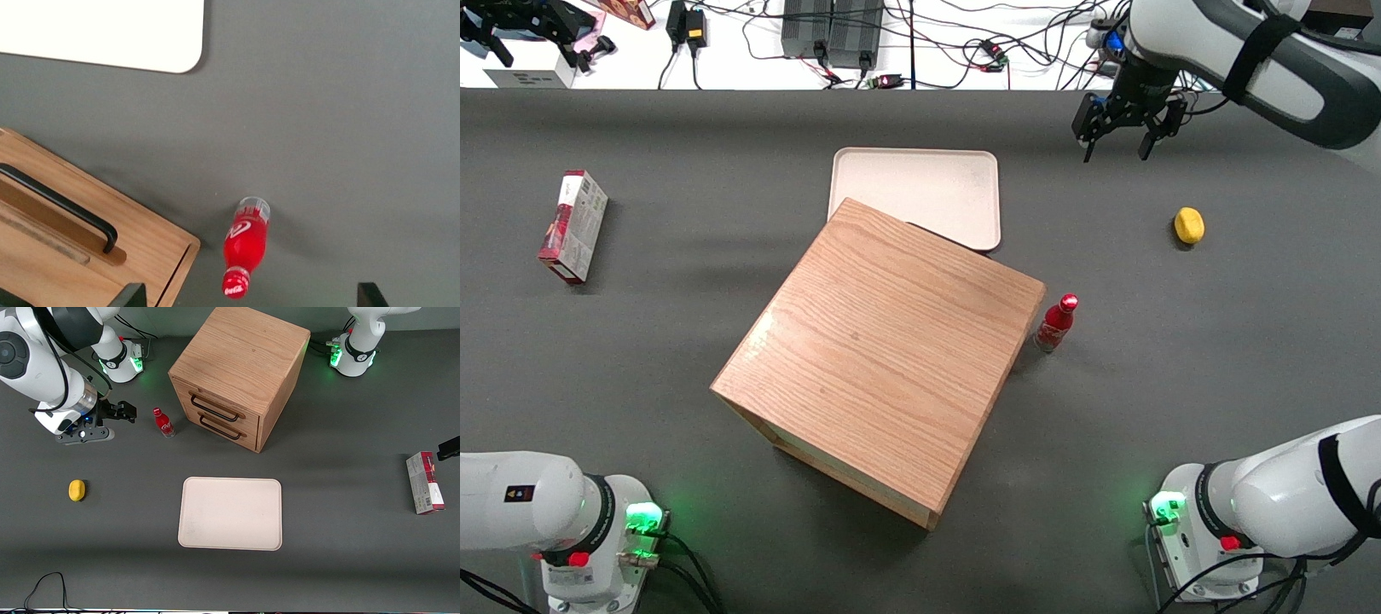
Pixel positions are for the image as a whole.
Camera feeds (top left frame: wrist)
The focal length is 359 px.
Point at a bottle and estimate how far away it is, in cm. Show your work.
Location: (246, 246)
Edge pixels: (223, 242), (265, 254)
Apparent span = √((265 − 223)² + (254 − 242)²) = 44 px
True span ≈ 5.2 cm
Depth = focal length × true span / apparent span = 359 × 5.2 / 44 = 42.4 cm
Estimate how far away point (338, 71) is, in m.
0.474
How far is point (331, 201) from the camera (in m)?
0.537
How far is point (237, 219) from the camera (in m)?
0.478
